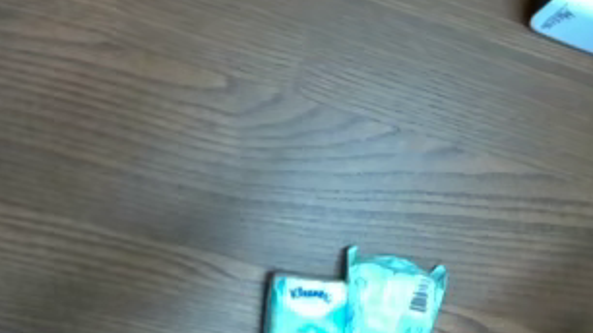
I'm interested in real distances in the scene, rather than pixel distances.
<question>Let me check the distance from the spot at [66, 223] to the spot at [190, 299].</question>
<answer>Around 0.095 m.</answer>
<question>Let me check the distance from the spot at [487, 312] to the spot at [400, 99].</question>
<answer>Around 0.177 m.</answer>
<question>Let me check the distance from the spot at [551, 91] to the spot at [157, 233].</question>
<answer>Around 0.323 m.</answer>
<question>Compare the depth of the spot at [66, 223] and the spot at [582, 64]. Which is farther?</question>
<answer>It would be the spot at [582, 64].</answer>
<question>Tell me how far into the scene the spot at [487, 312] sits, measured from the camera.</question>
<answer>Approximately 0.473 m.</answer>
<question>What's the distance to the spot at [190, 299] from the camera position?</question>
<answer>The spot at [190, 299] sits about 0.442 m away.</answer>
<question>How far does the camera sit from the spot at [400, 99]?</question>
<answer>Roughly 0.474 m from the viewpoint.</answer>
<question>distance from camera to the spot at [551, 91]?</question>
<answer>That's 0.494 m.</answer>
